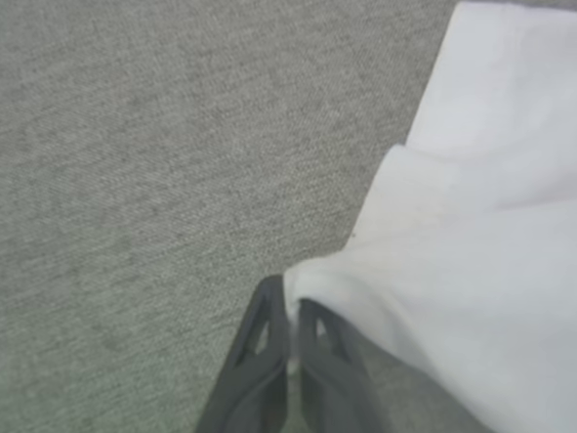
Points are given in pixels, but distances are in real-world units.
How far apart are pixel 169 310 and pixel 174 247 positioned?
0.02 metres

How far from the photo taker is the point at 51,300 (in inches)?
4.73

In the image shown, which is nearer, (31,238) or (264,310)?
(264,310)

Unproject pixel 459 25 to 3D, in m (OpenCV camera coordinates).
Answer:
(0.050, -0.056, 0.141)

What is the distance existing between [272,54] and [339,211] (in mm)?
54

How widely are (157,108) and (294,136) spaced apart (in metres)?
0.04

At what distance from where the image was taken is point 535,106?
12.5 cm

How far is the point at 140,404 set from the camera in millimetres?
109

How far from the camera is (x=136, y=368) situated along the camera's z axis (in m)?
0.11

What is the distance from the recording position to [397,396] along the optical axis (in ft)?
0.35

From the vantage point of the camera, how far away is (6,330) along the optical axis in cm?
11.8

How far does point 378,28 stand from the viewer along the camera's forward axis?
0.14 meters

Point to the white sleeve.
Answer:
(574, 238)

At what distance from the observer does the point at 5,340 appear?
0.12 m

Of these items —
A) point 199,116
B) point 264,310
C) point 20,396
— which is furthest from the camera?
point 199,116

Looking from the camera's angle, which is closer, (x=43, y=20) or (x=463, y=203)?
(x=463, y=203)

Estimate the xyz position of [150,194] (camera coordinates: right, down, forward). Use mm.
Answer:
(-36, -5, 129)
